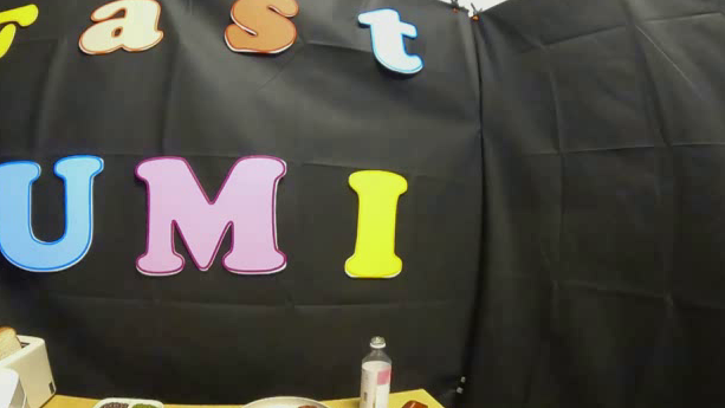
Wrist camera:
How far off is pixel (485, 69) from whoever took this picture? 49.9 inches from the camera.
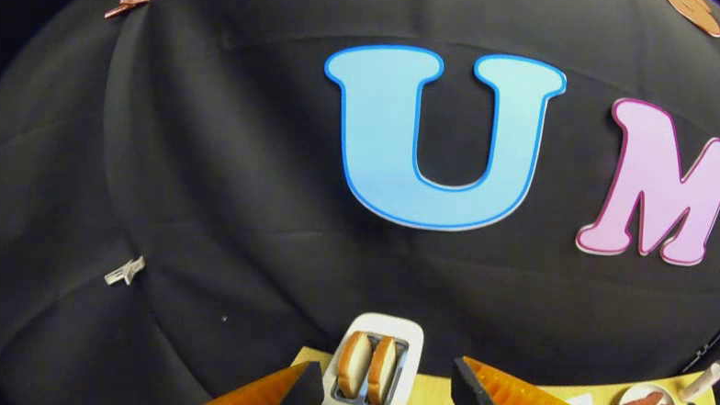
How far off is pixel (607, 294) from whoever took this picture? 15.5 inches from the camera.
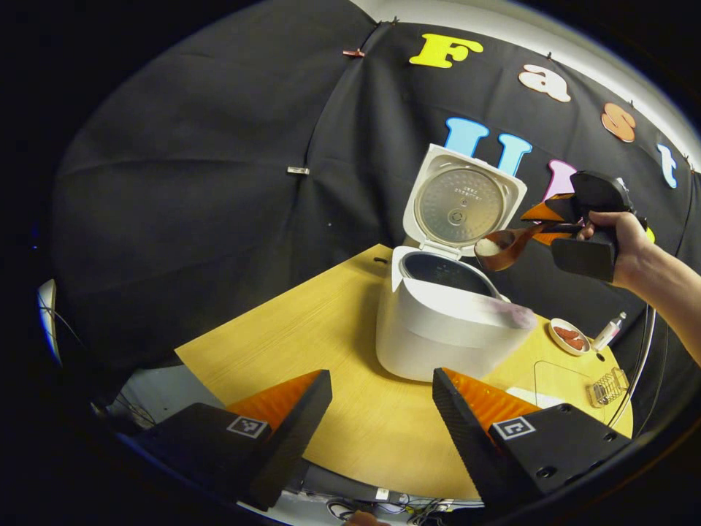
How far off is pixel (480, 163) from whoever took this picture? 14.6 inches from the camera.
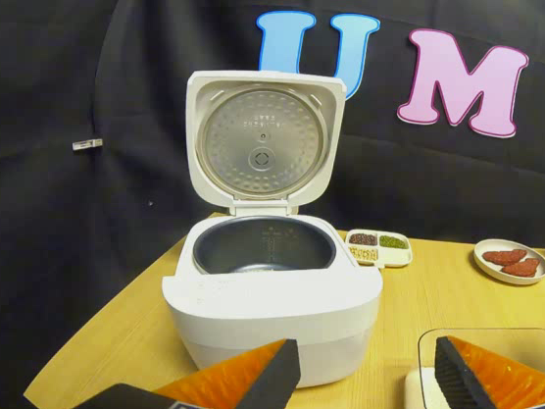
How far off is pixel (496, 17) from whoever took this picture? 22.6 inches from the camera.
